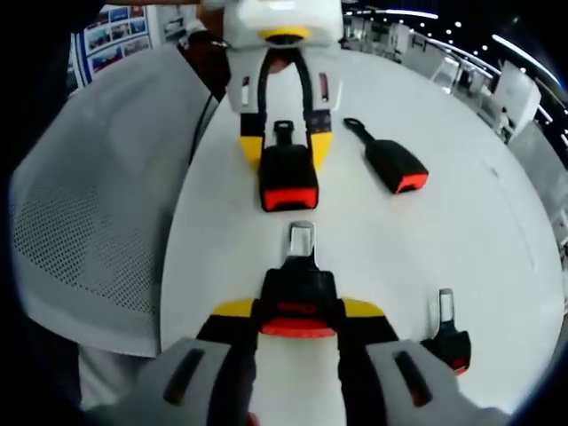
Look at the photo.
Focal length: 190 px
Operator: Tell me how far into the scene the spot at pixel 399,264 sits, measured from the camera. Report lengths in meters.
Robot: 0.138 m
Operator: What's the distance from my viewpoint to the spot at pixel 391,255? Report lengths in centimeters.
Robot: 14.3 cm
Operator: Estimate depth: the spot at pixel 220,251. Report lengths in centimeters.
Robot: 14.7 cm
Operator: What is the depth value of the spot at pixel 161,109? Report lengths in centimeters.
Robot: 18.7 cm
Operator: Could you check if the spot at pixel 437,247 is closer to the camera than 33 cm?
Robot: yes
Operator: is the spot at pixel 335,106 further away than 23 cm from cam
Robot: no
